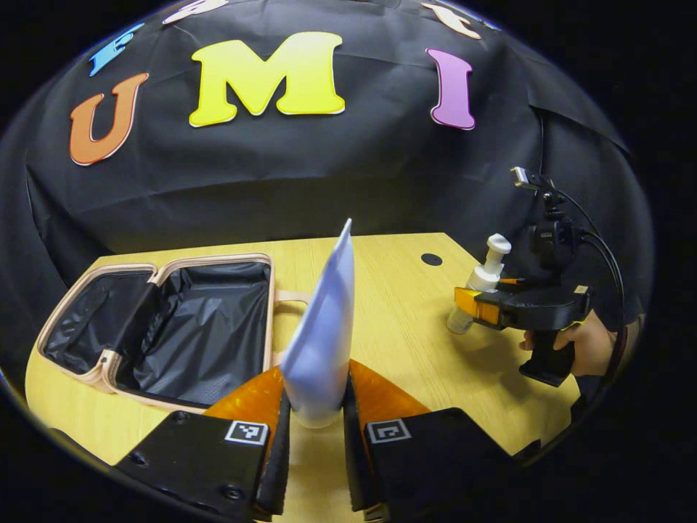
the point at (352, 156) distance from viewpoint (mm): 456
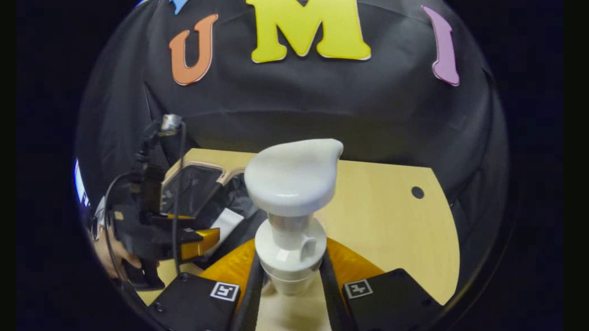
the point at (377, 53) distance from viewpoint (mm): 426
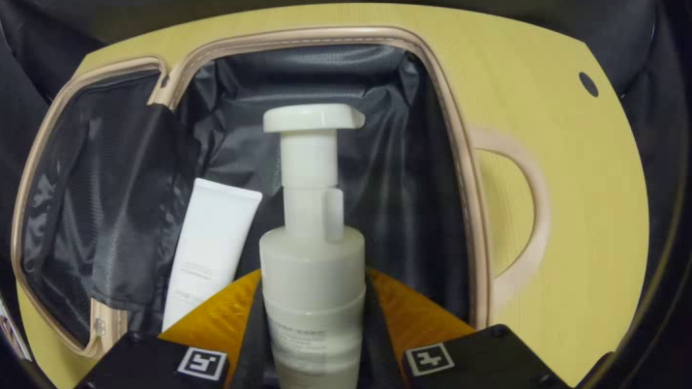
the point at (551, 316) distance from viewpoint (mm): 251
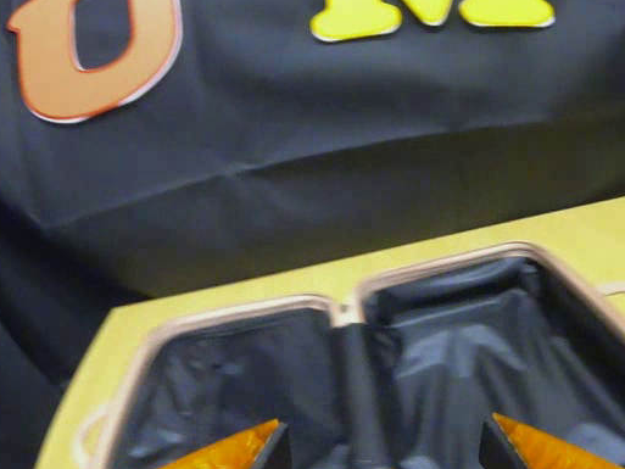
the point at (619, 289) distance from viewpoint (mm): 339
